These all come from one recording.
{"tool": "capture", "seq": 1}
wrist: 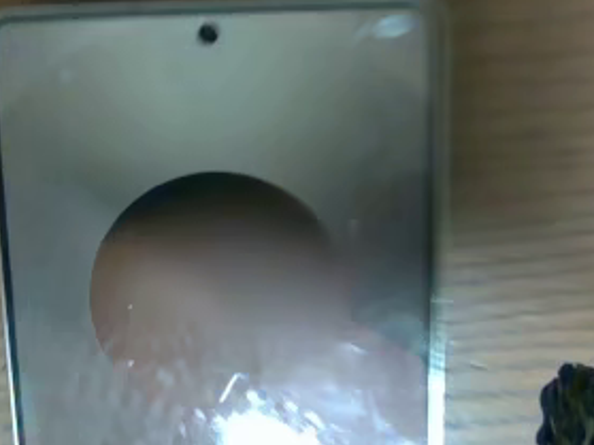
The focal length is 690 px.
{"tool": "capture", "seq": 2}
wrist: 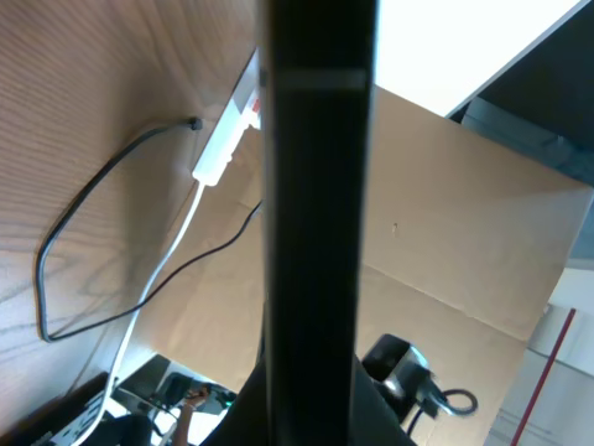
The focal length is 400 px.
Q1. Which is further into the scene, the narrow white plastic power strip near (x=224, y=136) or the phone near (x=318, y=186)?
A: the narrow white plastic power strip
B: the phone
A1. A

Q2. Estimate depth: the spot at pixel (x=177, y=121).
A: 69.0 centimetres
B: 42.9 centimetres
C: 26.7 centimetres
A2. B

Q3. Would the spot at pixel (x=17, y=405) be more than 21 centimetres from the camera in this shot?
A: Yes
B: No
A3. A

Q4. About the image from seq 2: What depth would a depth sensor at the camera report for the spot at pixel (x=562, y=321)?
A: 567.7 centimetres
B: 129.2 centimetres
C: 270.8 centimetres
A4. C

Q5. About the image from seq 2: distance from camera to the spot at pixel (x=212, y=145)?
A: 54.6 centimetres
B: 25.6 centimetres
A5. A

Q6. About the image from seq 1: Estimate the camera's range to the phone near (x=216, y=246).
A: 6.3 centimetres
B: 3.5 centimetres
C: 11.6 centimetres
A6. C

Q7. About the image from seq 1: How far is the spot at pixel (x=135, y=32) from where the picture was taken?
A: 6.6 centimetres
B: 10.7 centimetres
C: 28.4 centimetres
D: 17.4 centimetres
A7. B

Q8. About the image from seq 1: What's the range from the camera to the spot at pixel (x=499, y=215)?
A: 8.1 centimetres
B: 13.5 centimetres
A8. B

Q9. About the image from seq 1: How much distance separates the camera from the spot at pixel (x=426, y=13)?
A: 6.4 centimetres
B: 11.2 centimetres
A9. B

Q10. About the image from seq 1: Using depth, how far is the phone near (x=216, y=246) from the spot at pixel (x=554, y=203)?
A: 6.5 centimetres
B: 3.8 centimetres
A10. A

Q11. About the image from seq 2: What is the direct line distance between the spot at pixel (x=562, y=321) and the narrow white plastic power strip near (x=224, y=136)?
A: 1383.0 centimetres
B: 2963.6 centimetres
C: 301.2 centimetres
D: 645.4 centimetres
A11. C

